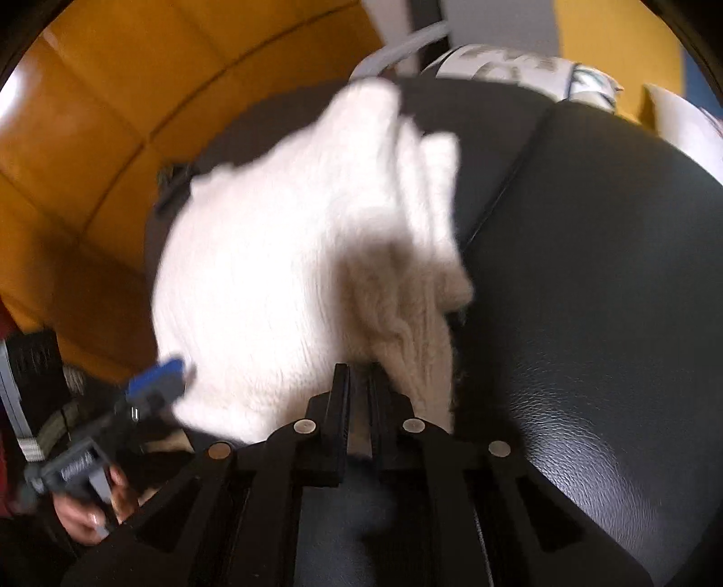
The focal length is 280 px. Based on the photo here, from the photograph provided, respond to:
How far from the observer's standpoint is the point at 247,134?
0.483m

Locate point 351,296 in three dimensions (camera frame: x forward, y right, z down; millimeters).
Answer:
(143, -2, -1)

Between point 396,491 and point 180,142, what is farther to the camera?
point 180,142

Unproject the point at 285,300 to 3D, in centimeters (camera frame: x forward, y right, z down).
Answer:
(15.7, -4.0, 0.1)

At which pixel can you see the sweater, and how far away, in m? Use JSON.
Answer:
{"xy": [288, 253], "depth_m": 0.162}

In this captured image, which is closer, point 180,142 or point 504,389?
point 504,389

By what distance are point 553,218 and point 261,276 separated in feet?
0.660

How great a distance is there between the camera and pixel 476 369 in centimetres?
13.6

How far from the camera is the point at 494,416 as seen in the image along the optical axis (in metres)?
0.121

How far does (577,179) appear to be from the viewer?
0.500 feet

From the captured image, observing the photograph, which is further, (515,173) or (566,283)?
(515,173)

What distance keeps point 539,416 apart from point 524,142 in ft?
0.740

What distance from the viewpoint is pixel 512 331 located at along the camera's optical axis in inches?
5.35

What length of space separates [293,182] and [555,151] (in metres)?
0.225

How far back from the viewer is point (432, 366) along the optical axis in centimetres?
13.1

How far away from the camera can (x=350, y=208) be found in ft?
0.492

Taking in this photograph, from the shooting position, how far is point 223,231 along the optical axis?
7.23 inches

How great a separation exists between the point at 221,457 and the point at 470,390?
0.121 metres

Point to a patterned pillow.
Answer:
[510,67]
